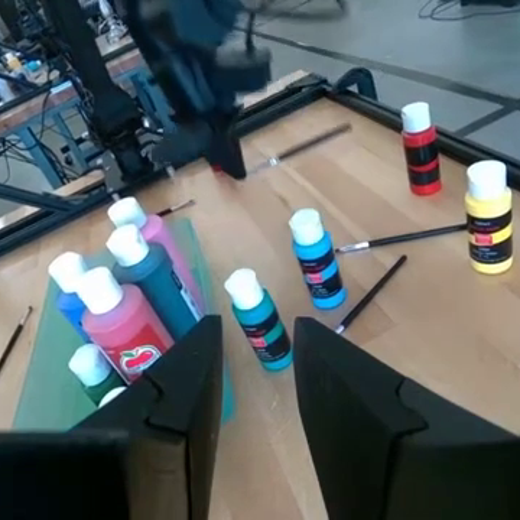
* **approach-axis distance from the gripper tips to the yellow bottle seen at (488, 197):** 26.5 cm.
* **lateral move to align with the yellow bottle seen at (488, 197):** Right by 20.2 cm.
